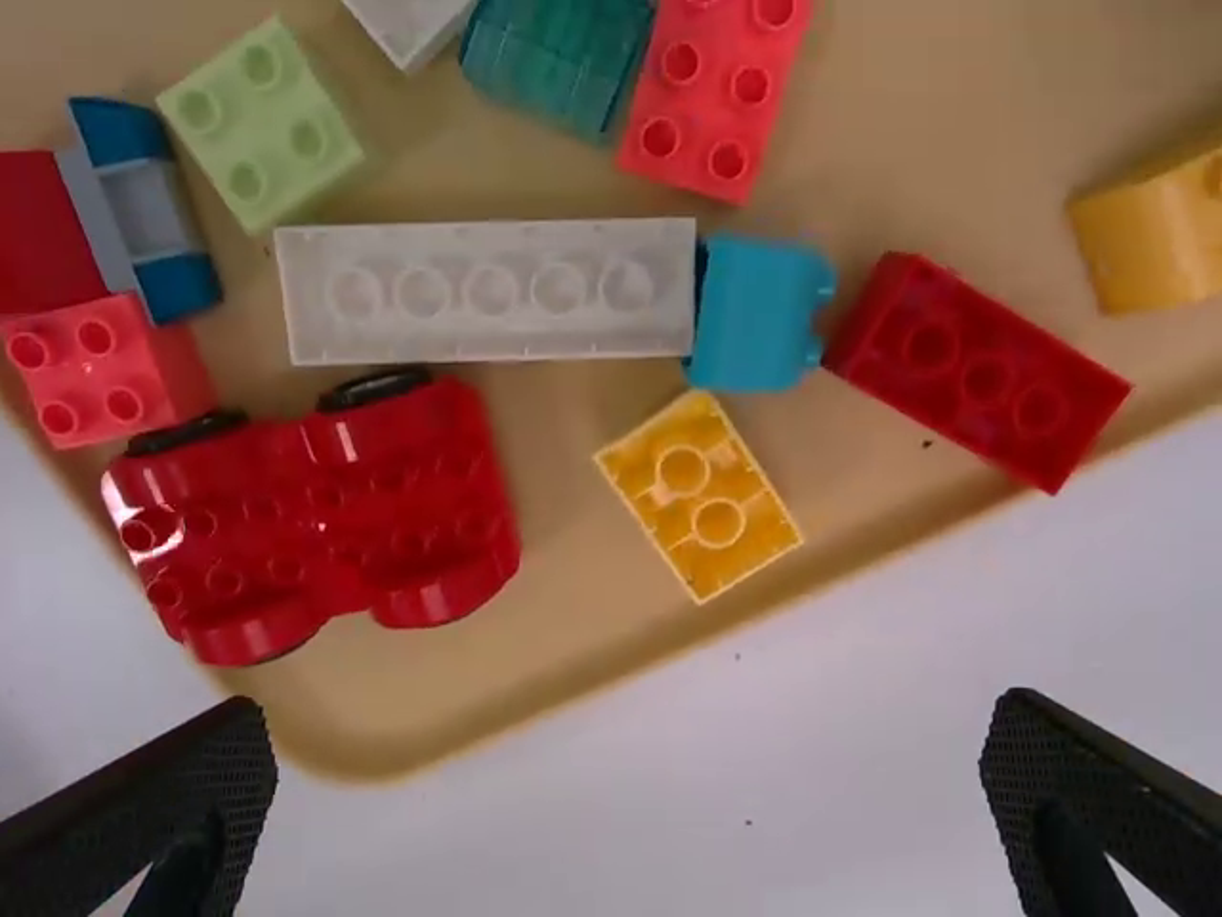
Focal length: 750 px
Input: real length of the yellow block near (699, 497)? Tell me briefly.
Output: Roughly 4.7 cm.
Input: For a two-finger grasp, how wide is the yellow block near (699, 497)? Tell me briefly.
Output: Probably around 3.2 cm.
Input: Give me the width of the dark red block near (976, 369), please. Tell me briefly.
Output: That'd be about 3.2 cm.
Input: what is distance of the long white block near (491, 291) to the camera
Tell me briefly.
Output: Approximately 17.8 cm.
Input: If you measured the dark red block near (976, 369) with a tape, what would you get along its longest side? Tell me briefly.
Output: Probably 6.8 cm.
